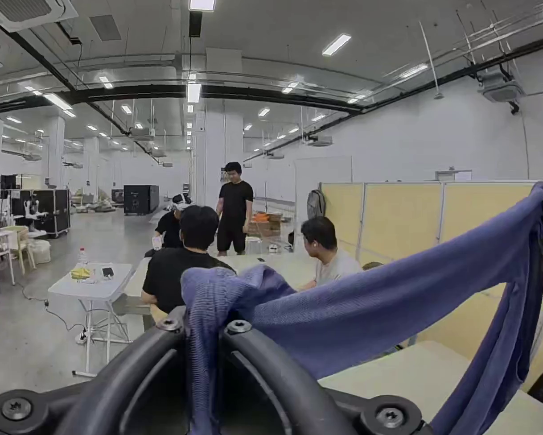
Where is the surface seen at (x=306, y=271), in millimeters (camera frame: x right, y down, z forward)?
(371, 544, 2559)

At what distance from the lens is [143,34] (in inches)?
178.56

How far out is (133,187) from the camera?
270.31 inches

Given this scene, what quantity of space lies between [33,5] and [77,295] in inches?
111.47

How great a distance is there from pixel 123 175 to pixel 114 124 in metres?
1.63

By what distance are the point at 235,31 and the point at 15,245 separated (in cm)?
657.2

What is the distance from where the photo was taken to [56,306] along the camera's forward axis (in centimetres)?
197.1

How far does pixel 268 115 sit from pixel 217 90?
2746 millimetres

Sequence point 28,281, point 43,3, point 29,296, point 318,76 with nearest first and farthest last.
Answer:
point 43,3, point 29,296, point 28,281, point 318,76

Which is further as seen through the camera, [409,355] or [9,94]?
[9,94]

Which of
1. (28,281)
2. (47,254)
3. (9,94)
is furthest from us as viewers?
(9,94)

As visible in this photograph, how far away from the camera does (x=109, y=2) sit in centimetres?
310.7

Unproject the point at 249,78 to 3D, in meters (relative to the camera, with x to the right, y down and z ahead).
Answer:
(-0.478, -3.974, 6.566)

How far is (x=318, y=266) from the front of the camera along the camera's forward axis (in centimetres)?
172.1

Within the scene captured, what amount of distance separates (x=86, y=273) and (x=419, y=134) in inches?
283.65

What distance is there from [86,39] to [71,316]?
649.7 centimetres

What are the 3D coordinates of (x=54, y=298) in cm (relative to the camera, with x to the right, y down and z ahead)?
(-245.5, 104.2, 211.9)

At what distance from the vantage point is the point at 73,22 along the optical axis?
3322mm

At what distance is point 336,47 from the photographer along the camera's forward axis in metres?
5.96

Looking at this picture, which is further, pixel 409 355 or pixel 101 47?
pixel 101 47

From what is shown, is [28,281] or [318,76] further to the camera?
[318,76]

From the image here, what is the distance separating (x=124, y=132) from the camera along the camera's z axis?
6.43 meters

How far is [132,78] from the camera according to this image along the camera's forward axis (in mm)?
4969
